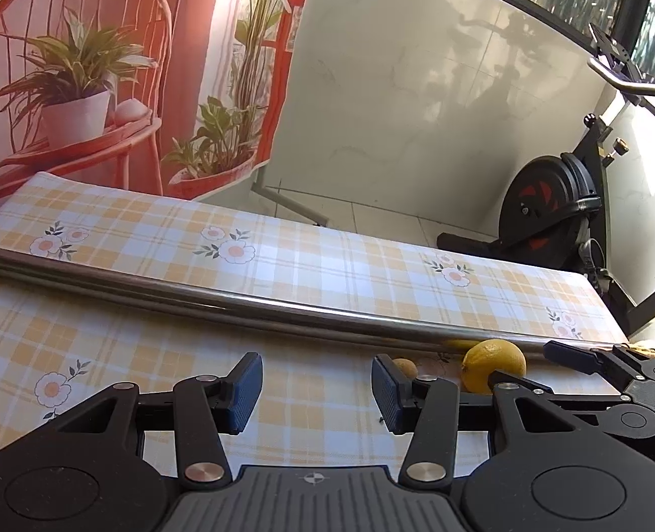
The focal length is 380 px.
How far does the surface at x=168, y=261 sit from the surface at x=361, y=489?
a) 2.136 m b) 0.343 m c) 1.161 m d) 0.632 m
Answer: b) 0.343 m
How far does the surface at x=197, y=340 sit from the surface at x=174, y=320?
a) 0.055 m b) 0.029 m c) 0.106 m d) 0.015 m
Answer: b) 0.029 m
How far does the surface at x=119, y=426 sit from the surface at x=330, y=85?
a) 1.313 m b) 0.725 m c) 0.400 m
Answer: a) 1.313 m
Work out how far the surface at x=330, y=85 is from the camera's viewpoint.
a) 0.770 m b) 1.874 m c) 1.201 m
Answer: c) 1.201 m
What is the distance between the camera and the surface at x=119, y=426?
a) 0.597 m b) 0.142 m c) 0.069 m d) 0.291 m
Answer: c) 0.069 m
